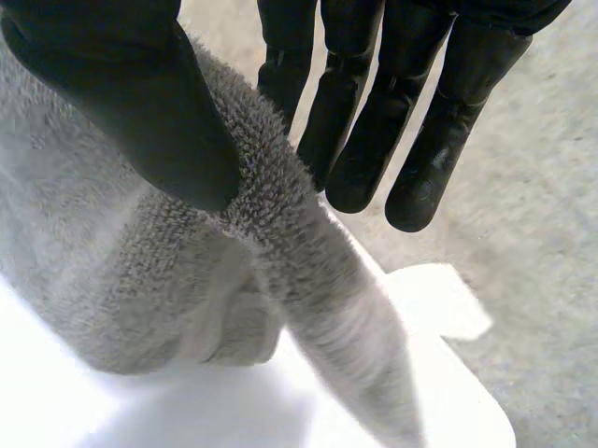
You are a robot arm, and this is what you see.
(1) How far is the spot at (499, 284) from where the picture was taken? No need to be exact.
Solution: About 61 centimeters from the camera.
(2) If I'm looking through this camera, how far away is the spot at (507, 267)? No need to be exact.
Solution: It's 60 centimeters away.
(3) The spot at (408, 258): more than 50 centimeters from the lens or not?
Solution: yes
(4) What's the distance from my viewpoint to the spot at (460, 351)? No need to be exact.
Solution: 66 centimeters from the camera.
